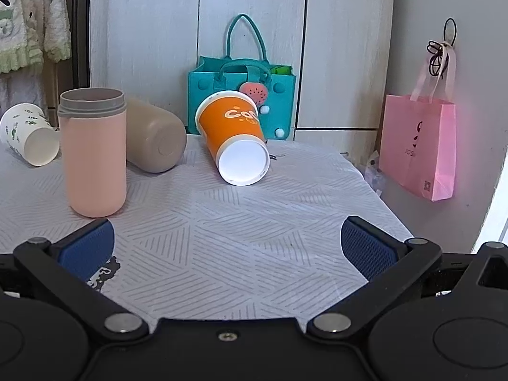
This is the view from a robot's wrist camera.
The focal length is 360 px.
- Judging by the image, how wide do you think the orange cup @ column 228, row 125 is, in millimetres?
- It measures about 68 mm.
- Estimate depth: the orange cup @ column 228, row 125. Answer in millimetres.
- Roughly 418 mm from the viewpoint.
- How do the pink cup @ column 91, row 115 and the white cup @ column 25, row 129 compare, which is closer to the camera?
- The pink cup is closest.
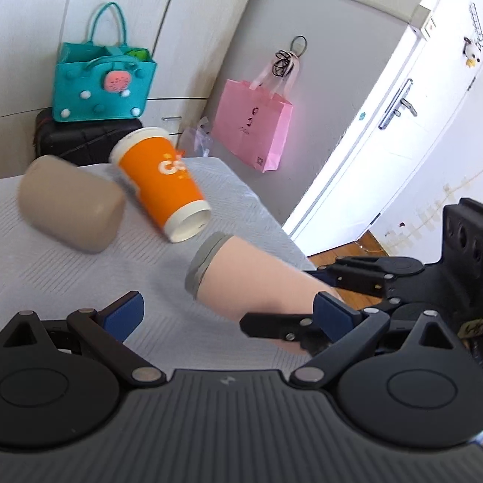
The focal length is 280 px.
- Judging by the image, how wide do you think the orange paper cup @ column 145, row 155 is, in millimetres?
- It measures about 67 mm.
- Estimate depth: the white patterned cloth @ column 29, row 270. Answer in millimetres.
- Roughly 228 mm from the viewpoint.
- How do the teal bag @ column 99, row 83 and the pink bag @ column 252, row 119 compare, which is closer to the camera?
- The teal bag is closest.
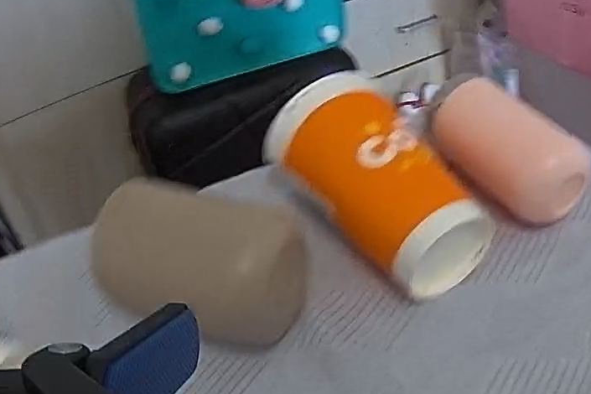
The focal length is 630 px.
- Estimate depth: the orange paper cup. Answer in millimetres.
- Roughly 364 mm from the viewpoint.
